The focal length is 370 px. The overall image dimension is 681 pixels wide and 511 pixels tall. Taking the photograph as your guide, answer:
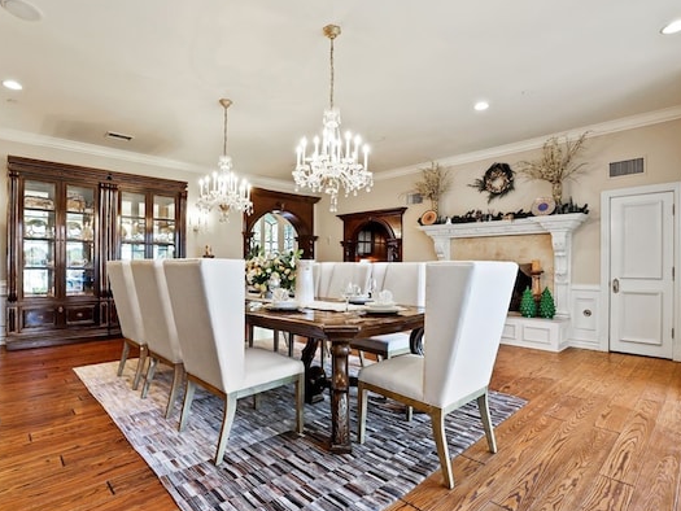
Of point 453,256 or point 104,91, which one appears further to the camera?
point 453,256

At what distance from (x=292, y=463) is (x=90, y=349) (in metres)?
3.60

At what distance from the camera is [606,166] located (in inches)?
186

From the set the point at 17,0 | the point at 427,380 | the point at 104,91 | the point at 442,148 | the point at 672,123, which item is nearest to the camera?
the point at 427,380

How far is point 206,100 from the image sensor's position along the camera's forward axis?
3.66 metres

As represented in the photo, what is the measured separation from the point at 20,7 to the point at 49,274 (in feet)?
10.6

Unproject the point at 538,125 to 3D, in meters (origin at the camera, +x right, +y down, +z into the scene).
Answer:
(2.38, -1.57, 4.66)

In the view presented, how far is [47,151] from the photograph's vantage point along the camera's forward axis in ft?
15.1

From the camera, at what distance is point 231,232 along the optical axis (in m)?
6.43

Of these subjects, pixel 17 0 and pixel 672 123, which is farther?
pixel 672 123

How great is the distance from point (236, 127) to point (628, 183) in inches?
185

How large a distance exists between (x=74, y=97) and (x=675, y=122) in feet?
20.8

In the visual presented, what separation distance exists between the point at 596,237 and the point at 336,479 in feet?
14.9

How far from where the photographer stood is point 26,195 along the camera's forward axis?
4.17 meters

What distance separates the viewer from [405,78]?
3391mm

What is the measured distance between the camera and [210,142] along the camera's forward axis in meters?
4.92

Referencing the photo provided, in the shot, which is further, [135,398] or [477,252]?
[477,252]

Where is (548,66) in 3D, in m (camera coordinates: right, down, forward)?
(1.75, -1.61, 3.30)

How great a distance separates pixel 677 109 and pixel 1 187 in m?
7.91

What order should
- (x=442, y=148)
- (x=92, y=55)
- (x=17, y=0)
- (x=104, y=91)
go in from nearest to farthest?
(x=17, y=0) → (x=92, y=55) → (x=104, y=91) → (x=442, y=148)

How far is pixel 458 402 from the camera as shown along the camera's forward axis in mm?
1858

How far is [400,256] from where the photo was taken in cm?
662

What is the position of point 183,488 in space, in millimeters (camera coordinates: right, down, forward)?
(-735, 1085, 1628)
